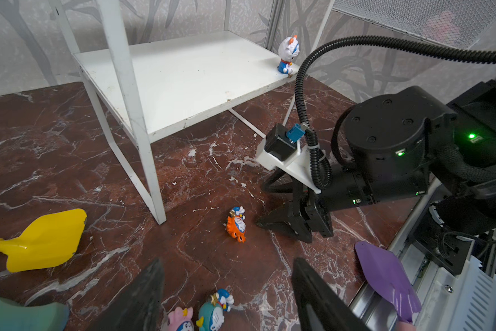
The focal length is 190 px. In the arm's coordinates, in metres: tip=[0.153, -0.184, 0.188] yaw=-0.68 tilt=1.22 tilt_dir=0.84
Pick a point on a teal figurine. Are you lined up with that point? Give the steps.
Teal figurine: pixel (212, 312)
Where the gripper would land if lowered vertically: (207, 314)
Offset right in the image ≈ 0.005 m
Offset up in the image ≈ 0.002 m
Image right, in the arm's axes = (cos(yaw), sin(yaw)) = (cos(-0.68), sin(-0.68)) = (0.778, -0.629)
Image up, in the arm's axes = (-sin(yaw), cos(yaw)) = (0.629, 0.778)
Move = offset right · image right + offset up · image up = 0.005 · (0.778, -0.629) + 0.002 · (0.629, 0.778) = (0.005, -0.002) m
Goal = tip + move = (0.153, -0.184) + (0.005, -0.002) = (0.158, -0.186) m
Distance to move = √(0.005² + (-0.002)²) = 0.005 m
Lined up (within 0.02 m)? 0.005 < 0.02, so yes
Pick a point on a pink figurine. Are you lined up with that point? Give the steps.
Pink figurine: pixel (181, 319)
Where the gripper would land if lowered vertically: (207, 314)
Offset right in the image ≈ -0.028 m
Offset up in the image ≈ -0.003 m
Image right, in the arm's axes = (cos(yaw), sin(yaw)) = (cos(-0.68), sin(-0.68)) = (0.778, -0.629)
Image up, in the arm's axes = (-sin(yaw), cos(yaw)) = (0.629, 0.778)
Move = offset right · image right + offset up · image up = -0.028 · (0.778, -0.629) + (-0.003) · (0.629, 0.778) = (-0.024, 0.015) m
Goal = tip + move = (0.153, -0.184) + (-0.024, 0.015) = (0.129, -0.169) m
Distance to move = √((-0.024)² + 0.015²) = 0.028 m
Lined up (within 0.02 m)? 0.028 ≥ 0.02, so no
